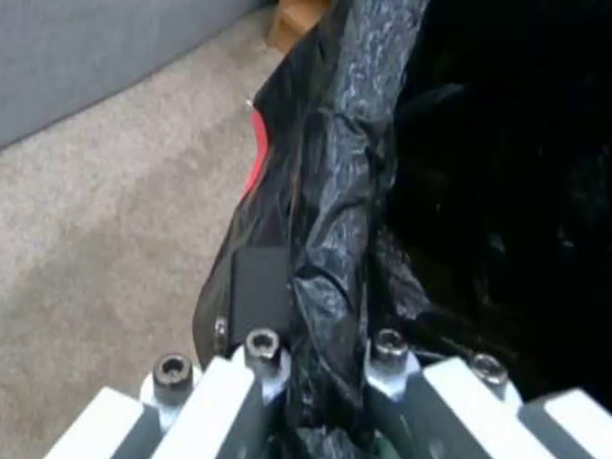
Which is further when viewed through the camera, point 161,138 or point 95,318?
point 161,138

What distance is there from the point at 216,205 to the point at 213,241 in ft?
0.176

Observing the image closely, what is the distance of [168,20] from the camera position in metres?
0.683

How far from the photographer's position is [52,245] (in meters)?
0.478

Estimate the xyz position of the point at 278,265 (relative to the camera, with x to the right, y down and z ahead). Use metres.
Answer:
(-0.007, 0.007, 0.117)

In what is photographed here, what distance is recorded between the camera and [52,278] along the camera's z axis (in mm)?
456

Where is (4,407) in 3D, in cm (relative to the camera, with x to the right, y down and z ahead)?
(-27.0, 12.0, 37.2)

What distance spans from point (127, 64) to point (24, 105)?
170mm

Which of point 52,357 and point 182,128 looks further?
point 182,128

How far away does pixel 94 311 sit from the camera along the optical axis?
460 mm

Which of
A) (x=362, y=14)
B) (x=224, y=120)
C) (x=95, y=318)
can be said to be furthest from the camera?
(x=224, y=120)

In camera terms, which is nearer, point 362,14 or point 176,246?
point 362,14

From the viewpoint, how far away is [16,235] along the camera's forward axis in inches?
18.22

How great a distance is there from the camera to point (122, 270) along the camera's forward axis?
502mm

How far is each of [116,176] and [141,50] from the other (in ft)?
0.572

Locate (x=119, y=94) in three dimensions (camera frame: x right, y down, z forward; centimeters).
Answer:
(-28.3, -15.4, 65.7)

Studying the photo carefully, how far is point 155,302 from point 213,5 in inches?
18.26

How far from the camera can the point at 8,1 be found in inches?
16.98

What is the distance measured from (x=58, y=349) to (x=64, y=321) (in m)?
0.026

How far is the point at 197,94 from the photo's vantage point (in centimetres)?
74.6

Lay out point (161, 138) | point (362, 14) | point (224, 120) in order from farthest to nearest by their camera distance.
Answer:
point (224, 120) → point (161, 138) → point (362, 14)

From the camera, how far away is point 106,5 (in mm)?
552

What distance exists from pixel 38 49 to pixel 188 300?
28.0 cm
